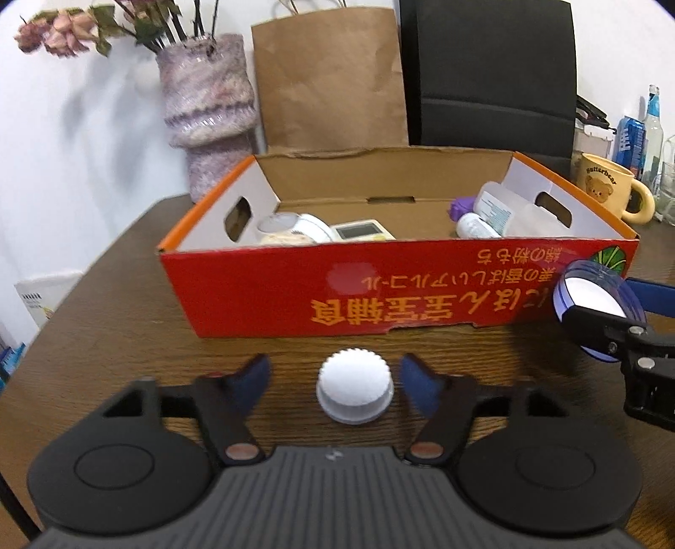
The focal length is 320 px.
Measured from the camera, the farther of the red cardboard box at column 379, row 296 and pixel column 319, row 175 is pixel column 319, row 175.
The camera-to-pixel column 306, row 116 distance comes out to thirty-nine centimetres.
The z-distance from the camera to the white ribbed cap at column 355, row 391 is fifteen centimetres.
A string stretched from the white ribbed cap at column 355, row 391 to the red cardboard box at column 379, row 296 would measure five centimetres.
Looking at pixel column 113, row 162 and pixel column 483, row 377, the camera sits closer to pixel column 483, row 377.
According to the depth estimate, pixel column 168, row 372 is eighteen centimetres from the camera.
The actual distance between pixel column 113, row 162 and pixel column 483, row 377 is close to sixty-seven centimetres.
